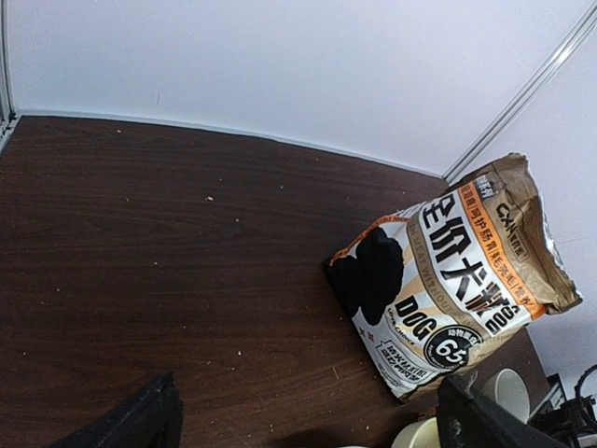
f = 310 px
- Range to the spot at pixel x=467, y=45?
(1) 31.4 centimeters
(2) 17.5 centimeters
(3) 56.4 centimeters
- 3
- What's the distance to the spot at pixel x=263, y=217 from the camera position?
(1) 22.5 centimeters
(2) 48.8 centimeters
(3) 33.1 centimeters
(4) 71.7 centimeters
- 2
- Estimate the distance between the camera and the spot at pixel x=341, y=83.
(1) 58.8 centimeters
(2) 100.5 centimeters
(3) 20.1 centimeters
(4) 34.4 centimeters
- 1
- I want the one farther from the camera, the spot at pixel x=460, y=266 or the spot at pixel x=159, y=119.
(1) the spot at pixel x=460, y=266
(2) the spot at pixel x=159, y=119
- 2
